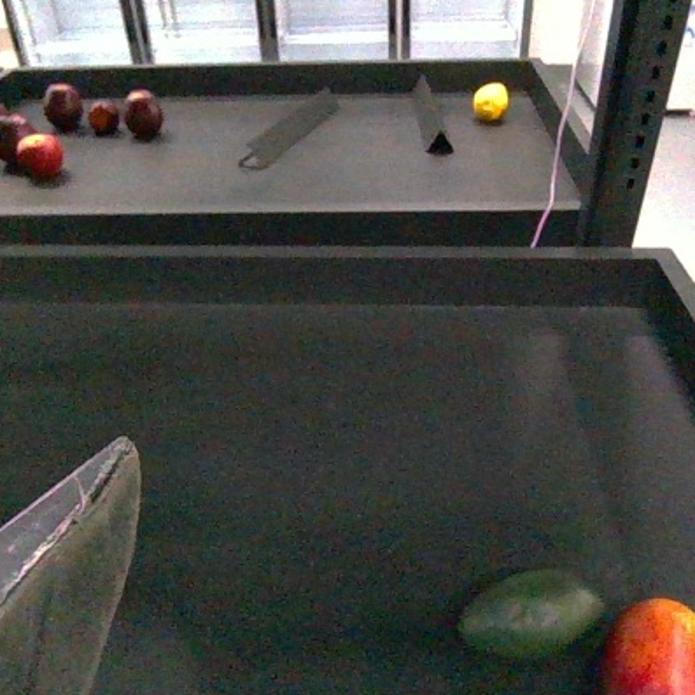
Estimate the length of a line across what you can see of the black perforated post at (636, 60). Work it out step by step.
True span ~ 7.0 cm
Endpoints: (606, 53), (673, 70)
Apparent span = sqrt((673 - 606)**2 + (70 - 53)**2) = 69 px
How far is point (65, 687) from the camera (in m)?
0.080
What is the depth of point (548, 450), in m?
0.647
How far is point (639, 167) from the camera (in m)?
0.773
